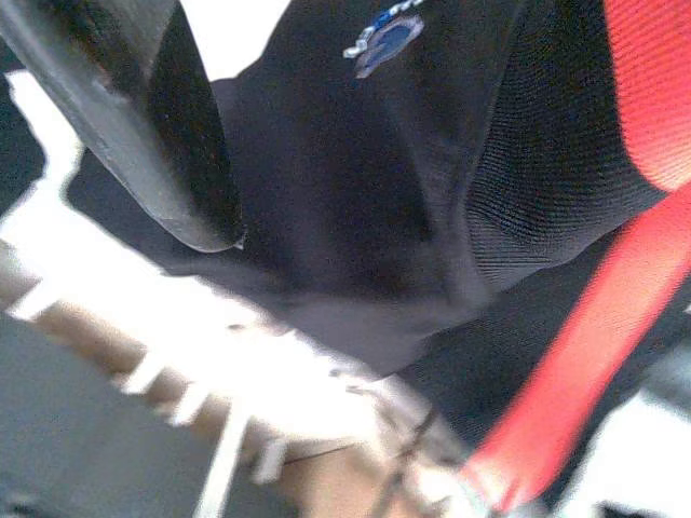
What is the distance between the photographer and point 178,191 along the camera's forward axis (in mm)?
68

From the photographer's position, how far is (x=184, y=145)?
0.214 feet

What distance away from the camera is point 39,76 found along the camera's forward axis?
0.200 ft

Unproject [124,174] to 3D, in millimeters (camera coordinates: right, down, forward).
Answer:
(-33, -14, 65)

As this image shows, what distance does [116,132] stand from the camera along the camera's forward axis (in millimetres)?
61

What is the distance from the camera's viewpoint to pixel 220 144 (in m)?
0.080

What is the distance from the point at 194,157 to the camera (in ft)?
0.227

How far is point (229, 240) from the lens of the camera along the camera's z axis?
94mm

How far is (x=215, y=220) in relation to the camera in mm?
83

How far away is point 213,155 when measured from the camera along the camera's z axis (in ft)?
0.249

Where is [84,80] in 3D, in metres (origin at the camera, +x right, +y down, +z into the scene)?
(-0.035, -0.025, 0.057)

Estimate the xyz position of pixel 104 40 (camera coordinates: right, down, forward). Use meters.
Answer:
(-0.032, -0.030, 0.056)
